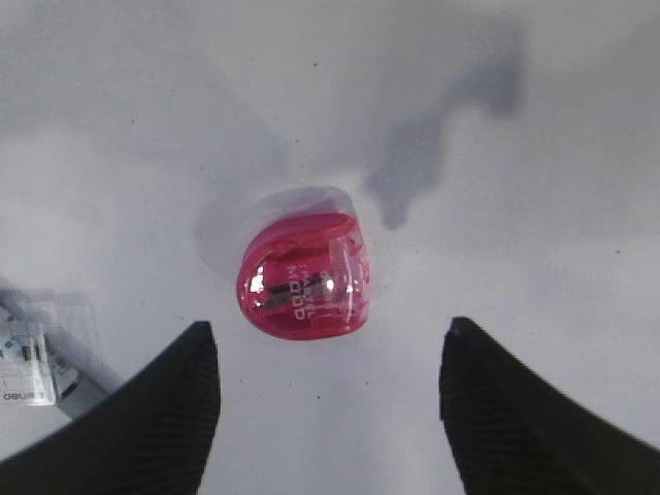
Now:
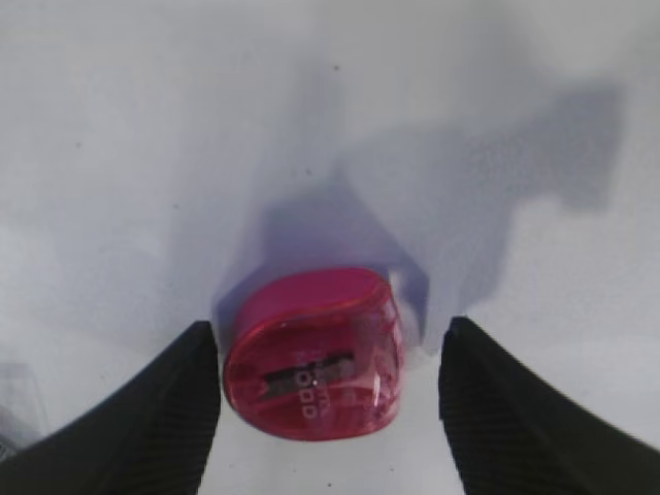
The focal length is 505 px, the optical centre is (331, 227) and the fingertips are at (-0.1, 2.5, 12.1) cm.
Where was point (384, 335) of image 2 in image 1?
[354, 256]
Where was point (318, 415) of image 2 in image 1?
[306, 317]
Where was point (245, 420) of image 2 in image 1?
[254, 324]
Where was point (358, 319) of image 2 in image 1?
[334, 242]
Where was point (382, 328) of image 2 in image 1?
[352, 250]
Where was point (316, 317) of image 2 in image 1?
[302, 241]
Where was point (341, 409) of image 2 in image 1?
[324, 313]
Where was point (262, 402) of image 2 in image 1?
[265, 311]
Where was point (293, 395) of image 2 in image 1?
[288, 303]
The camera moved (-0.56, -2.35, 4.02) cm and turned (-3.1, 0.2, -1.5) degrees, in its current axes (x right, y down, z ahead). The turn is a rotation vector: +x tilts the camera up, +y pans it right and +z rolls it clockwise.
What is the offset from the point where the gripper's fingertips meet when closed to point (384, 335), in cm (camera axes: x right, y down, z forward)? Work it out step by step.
Match in image 1: (354, 256)
Lens distortion: small
With the camera's turn undone = (354, 256) rotated by (3.1, -0.2, 1.5) degrees = (352, 229)
Shift in y = 229 - 335 = -106 px
Pixels from centre = 229 - 227 = 2 px
Depth = (focal length * move down - pixels from centre * move ahead) / shift = (505 * (-2.35) - 2 * 4.02) / (-106) = (-1186.75 - 8.04) / (-106) = -1194.79 / (-106) = 11.3 cm
Right of the camera = (x - centre x) * depth / focal length = (384 - 331) * 11.3 / 505 = 1.2 cm
Down from the camera = (y - centre y) * depth / focal length = (335 - 227) * 11.3 / 505 = 2.4 cm
Offset = (right, down, depth) - fingertips = (1.2, 2.4, 11.3) - (-0.1, 2.5, 12.1) = (1.3, -0.1, -0.8) cm
Would the fingertips close on that exact spot? yes
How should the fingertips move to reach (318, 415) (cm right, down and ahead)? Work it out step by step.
Match in image 1: (306, 317)
Lens distortion: small
With the camera's turn undone = (306, 317) rotated by (3.1, -0.2, 1.5) degrees = (302, 288)
Shift in y = 288 - 415 = -127 px
Pixels from centre = 288 - 227 = 61 px
Depth = (focal length * move down - pixels from centre * move ahead) / shift = (505 * (-2.35) - 61 * 4.02) / (-127) = (-1186.75 - 245.22) / (-127) = -1431.97 / (-127) = 11.3 cm
Right of the camera = (x - centre x) * depth / focal length = (318 - 331) * 11.3 / 505 = -0.3 cm
Down from the camera = (y - centre y) * depth / focal length = (415 - 227) * 11.3 / 505 = 4.2 cm
Offset = (right, down, depth) - fingertips = (-0.3, 4.2, 11.3) - (-0.1, 2.5, 12.1) = (-0.2, 1.7, -0.8) cm
Would the fingertips close on that exact spot? maybe
